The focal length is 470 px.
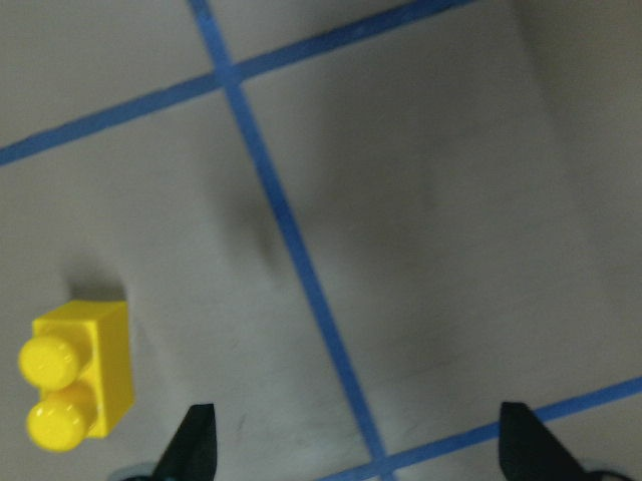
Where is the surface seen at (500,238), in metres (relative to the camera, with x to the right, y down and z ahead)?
(0.099, -0.002, 0.262)

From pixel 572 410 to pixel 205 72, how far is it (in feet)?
0.94

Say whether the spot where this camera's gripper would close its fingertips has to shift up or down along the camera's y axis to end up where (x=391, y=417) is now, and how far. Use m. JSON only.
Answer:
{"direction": "down", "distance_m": 0.047}

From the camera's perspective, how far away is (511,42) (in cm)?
24.7

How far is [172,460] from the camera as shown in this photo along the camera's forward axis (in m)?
0.11

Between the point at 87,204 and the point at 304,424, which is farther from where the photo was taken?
the point at 304,424

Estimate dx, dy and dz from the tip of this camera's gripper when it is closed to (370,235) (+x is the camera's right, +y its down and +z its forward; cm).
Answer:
(1.4, -6.1, 10.2)

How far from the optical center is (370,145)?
254mm

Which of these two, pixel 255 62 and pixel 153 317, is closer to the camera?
pixel 255 62

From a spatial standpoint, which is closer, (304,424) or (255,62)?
(255,62)

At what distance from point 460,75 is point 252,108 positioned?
0.11 m

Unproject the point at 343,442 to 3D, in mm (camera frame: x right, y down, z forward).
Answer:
(12, 121, 280)

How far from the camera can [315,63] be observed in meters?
0.25

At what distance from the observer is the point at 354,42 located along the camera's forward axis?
246 mm

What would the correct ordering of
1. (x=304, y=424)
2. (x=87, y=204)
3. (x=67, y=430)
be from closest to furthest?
(x=67, y=430) < (x=87, y=204) < (x=304, y=424)

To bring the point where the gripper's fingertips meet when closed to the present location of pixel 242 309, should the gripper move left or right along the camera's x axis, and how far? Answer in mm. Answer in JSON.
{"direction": "left", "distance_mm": 59}

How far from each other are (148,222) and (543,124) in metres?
0.22

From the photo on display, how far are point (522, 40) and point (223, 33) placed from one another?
0.16 meters

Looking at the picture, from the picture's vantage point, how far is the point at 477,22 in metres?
0.24

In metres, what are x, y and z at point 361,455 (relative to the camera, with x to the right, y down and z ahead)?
(0.023, 0.129, 0.282)

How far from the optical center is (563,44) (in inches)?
9.74

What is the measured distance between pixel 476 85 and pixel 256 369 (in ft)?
0.66

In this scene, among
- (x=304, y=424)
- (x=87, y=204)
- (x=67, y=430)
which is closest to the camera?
(x=67, y=430)

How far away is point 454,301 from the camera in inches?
10.53

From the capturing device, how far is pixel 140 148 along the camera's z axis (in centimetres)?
25.4

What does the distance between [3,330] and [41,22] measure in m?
0.17

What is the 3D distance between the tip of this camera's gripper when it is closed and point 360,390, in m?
0.12
